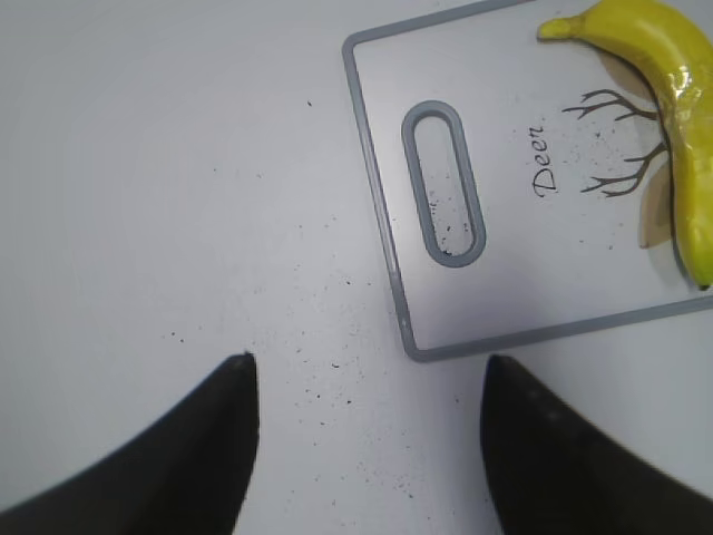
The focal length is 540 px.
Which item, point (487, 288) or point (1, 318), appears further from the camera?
point (1, 318)

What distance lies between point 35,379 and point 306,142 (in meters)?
0.256

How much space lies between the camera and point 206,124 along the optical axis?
383 mm

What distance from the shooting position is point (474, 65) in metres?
0.360

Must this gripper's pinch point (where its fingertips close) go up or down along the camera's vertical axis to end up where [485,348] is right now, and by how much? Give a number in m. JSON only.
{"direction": "down", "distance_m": 0.032}

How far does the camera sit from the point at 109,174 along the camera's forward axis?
38.9 cm

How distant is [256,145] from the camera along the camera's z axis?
0.380 meters

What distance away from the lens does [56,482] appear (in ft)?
1.278

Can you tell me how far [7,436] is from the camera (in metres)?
0.394

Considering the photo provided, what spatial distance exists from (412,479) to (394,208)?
18.1cm

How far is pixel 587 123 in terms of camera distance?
0.352 metres

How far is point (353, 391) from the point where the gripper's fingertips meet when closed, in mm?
259

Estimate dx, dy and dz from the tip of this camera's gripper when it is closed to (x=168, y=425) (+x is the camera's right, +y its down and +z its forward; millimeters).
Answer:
(-32, -5, -33)

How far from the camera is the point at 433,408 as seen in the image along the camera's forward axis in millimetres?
366

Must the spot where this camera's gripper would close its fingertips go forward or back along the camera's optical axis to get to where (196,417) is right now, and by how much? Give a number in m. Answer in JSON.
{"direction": "back", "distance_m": 0.031}

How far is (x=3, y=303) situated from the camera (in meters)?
0.396

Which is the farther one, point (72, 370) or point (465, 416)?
point (72, 370)

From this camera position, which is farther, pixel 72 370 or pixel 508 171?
pixel 72 370

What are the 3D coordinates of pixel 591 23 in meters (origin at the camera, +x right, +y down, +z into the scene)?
(0.140, -0.137, 0.334)

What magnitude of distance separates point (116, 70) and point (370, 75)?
18.1cm

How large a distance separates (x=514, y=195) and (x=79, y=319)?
312 mm

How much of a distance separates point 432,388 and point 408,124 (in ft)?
0.580

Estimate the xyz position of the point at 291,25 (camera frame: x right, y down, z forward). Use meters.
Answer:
(-0.047, -0.155, 0.378)

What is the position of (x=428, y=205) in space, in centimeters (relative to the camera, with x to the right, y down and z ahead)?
(4.6, -3.0, 36.3)

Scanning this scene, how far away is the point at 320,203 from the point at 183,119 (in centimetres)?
11.4
